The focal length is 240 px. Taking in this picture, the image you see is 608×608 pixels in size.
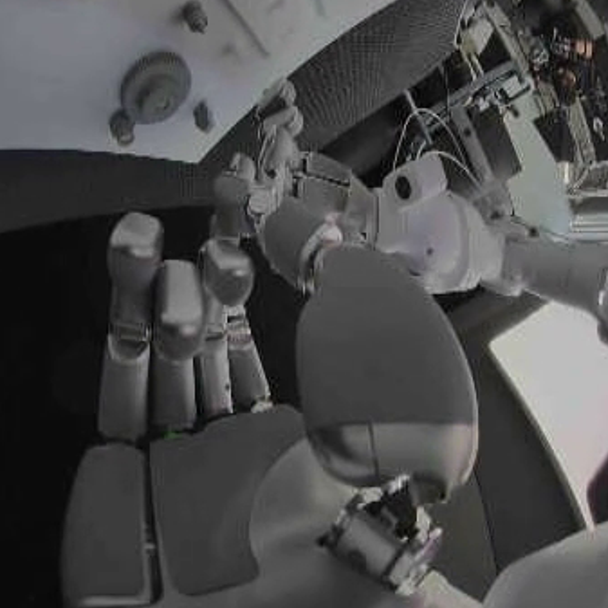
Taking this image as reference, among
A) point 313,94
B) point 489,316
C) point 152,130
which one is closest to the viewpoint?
point 152,130

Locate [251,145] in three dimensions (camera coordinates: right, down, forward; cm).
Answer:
(-8.7, -21.8, 37.4)

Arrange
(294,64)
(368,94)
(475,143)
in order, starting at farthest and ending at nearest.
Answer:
(475,143), (368,94), (294,64)

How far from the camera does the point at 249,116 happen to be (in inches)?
11.30

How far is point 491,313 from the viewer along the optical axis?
2.388 m

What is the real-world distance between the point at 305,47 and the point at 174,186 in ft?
0.871

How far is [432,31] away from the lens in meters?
0.282

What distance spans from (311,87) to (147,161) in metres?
0.251

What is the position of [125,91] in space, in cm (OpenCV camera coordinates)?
(-13.0, -12.5, 11.9)

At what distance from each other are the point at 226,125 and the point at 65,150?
0.200 m

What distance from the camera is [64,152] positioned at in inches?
4.90

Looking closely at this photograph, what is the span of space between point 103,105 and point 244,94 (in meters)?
0.163

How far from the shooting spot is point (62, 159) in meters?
0.129

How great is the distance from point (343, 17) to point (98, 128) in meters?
0.265

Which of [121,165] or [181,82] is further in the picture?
[121,165]

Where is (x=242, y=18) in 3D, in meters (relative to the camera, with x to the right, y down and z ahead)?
(-0.042, -0.175, 0.130)

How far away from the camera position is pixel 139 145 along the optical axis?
0.638 ft

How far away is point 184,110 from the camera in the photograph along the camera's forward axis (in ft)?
0.647

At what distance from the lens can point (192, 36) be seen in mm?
124

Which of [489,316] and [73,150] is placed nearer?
[73,150]

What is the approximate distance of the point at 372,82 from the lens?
0.392 m

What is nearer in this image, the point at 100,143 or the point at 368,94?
the point at 100,143

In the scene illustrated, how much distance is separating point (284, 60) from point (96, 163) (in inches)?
8.74
